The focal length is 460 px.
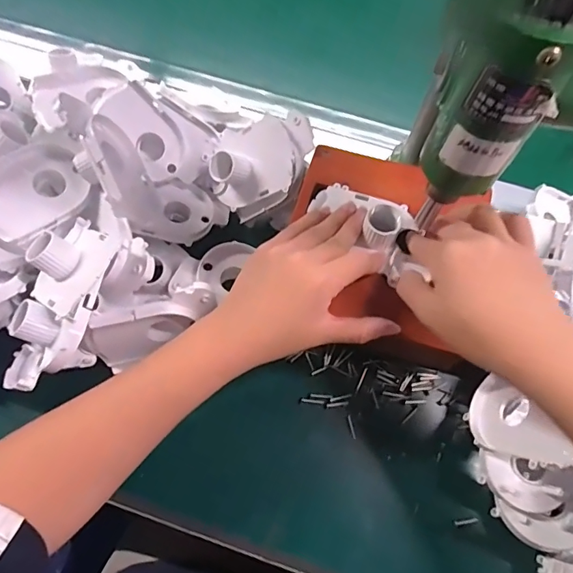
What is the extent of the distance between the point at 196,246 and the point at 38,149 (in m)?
0.145

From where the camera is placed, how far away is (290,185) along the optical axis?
1.257ft

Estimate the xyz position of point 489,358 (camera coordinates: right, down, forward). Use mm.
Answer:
(110, 39, 250)

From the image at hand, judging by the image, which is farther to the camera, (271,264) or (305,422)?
(305,422)

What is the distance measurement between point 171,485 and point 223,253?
18.4cm

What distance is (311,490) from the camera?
13.90 inches

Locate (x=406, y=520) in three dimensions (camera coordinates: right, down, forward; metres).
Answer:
(0.090, 0.175, 0.345)

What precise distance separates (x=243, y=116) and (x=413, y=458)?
34.8 centimetres

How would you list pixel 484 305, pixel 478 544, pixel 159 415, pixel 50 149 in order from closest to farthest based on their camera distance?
pixel 484 305, pixel 159 415, pixel 478 544, pixel 50 149

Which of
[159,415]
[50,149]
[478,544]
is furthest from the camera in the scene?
[50,149]

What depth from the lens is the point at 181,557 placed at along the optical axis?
511 millimetres

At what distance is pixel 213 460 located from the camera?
1.144ft

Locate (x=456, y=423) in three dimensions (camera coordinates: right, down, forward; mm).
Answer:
(138, 111, 373)

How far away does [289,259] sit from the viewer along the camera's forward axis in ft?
0.986

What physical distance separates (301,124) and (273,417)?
24.2 cm

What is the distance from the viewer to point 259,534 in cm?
33.6

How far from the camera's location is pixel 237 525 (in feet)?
1.102

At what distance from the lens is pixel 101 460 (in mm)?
284

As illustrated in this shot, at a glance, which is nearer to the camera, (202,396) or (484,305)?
(484,305)

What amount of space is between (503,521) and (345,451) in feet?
0.399

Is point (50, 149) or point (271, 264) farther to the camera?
point (50, 149)

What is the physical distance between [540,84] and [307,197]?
20.5 cm

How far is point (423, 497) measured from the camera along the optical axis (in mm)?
351
